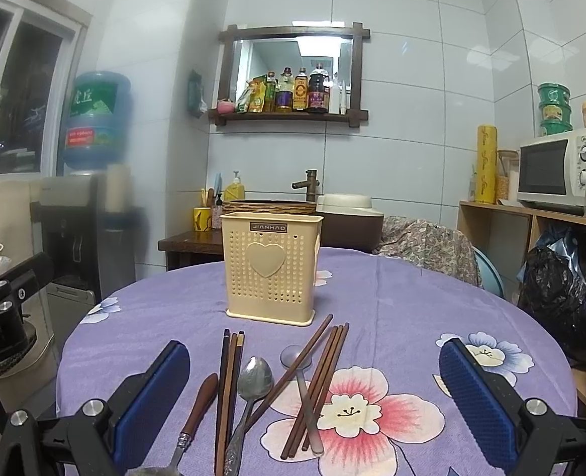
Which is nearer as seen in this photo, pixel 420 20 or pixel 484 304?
pixel 484 304

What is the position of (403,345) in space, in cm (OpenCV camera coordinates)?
(14.6, 14.2, 37.5)

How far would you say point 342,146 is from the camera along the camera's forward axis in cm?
141.2

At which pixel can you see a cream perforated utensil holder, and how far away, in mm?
[272,270], 429 mm

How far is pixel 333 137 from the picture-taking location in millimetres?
1410

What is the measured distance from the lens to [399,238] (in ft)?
3.364

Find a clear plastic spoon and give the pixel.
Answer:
[304,392]

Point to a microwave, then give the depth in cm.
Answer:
[560, 170], 69.0 cm

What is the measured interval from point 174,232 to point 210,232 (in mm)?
160

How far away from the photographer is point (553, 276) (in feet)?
1.918

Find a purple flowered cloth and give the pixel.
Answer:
(414, 290)

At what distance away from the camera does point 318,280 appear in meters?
0.649

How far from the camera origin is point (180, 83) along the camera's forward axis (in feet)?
3.655

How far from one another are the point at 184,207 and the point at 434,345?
1187 mm

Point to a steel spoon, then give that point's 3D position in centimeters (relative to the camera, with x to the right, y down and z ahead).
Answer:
[251,397], at (-4.2, 15.0, 26.4)

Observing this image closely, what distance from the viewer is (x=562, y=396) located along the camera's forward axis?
0.208 m

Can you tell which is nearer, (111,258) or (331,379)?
(331,379)

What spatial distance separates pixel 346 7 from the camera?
1286 millimetres

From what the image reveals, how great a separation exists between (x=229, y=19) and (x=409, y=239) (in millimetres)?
1483

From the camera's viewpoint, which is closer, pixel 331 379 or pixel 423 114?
pixel 331 379

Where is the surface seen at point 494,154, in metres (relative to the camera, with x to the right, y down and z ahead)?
(0.871, -0.379, 1.108)

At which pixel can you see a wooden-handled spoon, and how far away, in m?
[183, 442], 0.199 m

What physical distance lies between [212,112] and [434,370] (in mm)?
1459
